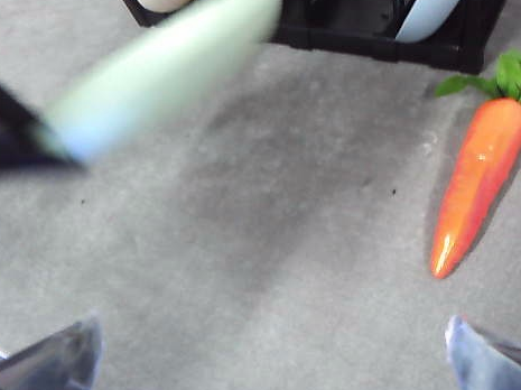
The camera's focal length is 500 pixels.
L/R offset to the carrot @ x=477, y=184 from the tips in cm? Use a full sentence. Relative to the jaws, the side-to-side position of the carrot @ x=477, y=184 is 13.9 centimeters right.
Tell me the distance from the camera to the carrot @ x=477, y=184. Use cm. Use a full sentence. The carrot @ x=477, y=184 lies at roughly 35.3 centimeters from the camera.
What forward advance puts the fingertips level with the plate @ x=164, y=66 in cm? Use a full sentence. Projected onto the approach axis, the distance from the fingertips to the plate @ x=164, y=66 comes to 10.7 centimeters.
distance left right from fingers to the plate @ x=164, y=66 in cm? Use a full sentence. With respect to the gripper tips, the lateral displacement of the plate @ x=164, y=66 is 4.8 centimeters left.
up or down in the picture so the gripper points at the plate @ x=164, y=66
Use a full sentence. In image space, the end effector points at the plate @ x=164, y=66 after moving up.
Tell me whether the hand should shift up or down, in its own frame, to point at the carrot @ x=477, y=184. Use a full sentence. In the gripper's frame, pointing straight at the carrot @ x=477, y=184 requires the gripper to move down.
